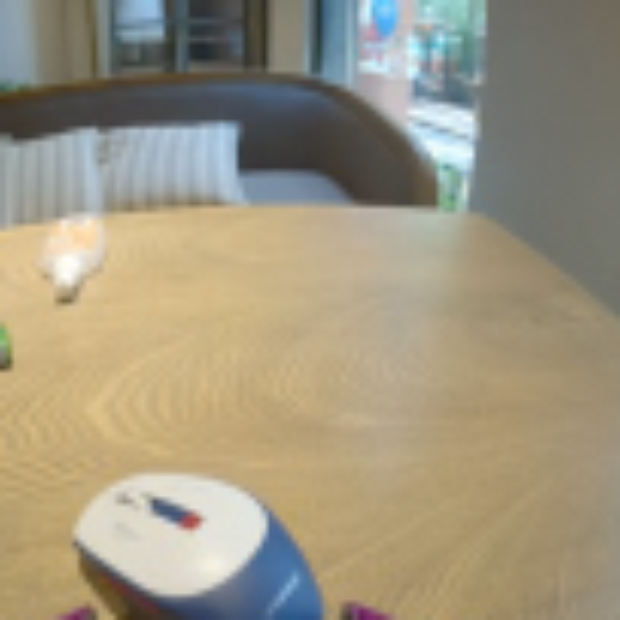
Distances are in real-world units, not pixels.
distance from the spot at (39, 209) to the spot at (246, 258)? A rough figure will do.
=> 81 centimeters.
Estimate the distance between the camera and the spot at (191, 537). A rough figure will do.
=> 18 centimeters.
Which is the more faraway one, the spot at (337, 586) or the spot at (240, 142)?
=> The spot at (240, 142).
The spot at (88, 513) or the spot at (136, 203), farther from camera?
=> The spot at (136, 203).
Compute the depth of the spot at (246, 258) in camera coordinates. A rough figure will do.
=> 49 centimeters.
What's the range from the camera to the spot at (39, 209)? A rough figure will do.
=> 107 centimeters.
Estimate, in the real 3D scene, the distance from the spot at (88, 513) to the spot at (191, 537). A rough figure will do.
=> 5 centimeters.
